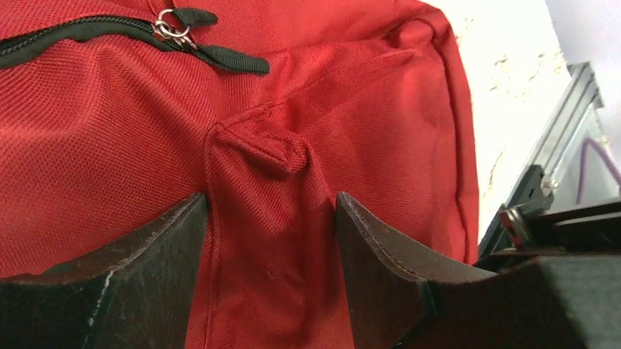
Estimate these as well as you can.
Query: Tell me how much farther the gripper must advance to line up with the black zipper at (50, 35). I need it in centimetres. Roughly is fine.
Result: 3 centimetres
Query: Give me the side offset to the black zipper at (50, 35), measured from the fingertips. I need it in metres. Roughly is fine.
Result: left 0.07 metres
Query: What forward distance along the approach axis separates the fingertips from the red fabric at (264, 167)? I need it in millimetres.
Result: 8 millimetres
